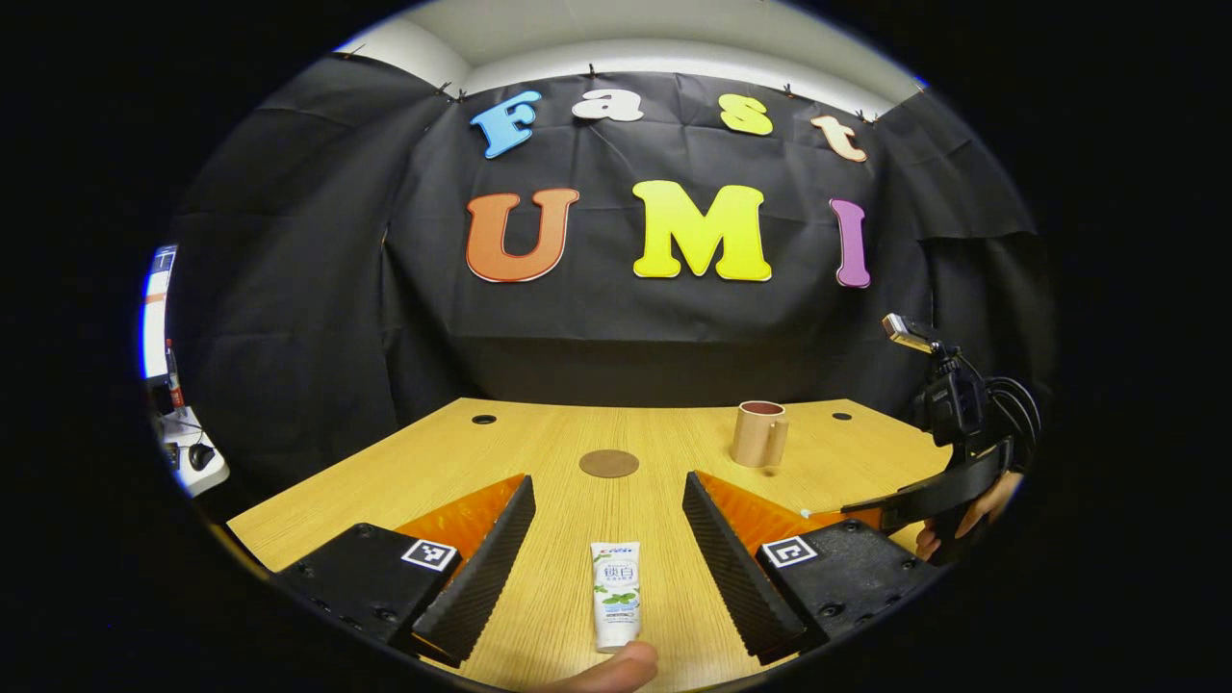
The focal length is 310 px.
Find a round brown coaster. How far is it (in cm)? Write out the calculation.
Pixel: (604, 463)
Edge pixels: (579, 463), (638, 463)
Apparent size = 638 - 579 = 59 px
True size ~ 8.8 cm
Distance from the camera = focal length * true size / apparent size = 310 * 8.8 / 59 = 46.2 cm
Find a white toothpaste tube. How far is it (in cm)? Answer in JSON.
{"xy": [613, 556], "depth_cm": 23.1}
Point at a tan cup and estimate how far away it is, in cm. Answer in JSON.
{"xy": [758, 441], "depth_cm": 39.4}
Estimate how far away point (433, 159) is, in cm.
63.8
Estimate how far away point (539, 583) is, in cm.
18.9
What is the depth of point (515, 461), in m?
0.425
